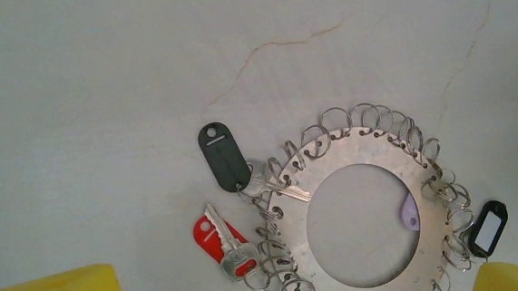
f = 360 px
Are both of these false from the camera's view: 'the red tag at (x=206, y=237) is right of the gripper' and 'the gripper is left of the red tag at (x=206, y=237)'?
yes
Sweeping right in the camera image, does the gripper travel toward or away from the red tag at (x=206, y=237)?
away from
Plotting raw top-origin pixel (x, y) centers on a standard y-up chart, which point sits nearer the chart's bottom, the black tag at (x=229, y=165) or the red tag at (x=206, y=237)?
the black tag
